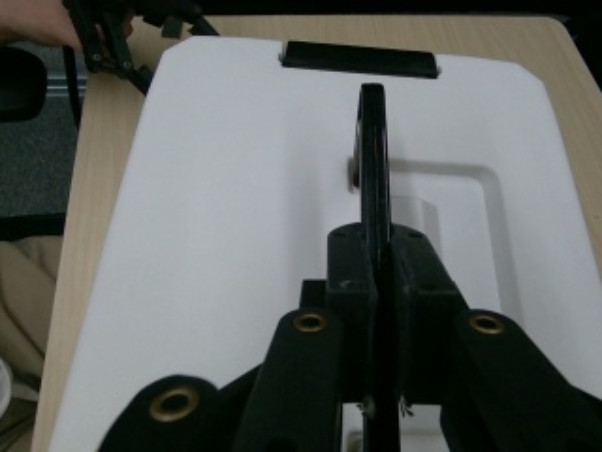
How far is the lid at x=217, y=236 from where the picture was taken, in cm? Roughly 13.1 cm.
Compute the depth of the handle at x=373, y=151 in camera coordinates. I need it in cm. Roughly 11.2 cm.
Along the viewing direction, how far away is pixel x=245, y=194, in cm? Roughly 14.3 cm.
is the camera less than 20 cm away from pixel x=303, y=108 Yes.
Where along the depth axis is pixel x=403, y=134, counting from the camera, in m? Roughly 0.158 m.
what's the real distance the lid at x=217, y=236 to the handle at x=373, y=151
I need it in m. Roughly 0.055 m.
